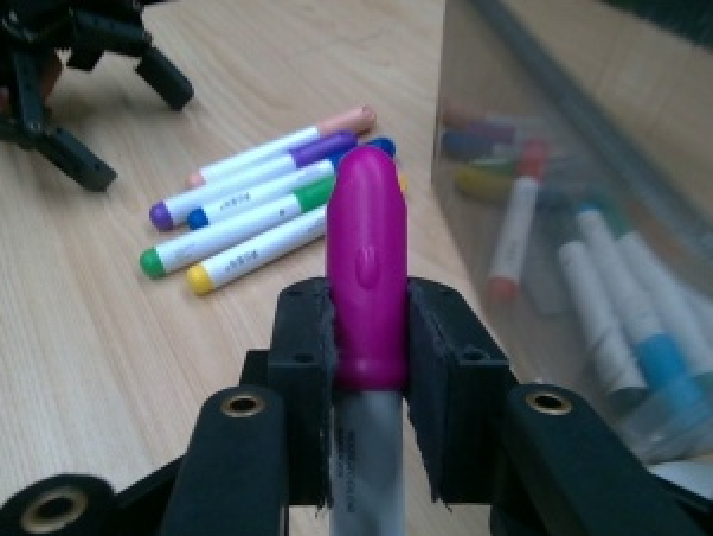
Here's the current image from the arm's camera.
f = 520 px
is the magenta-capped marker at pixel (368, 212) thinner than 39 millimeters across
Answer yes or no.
Yes.
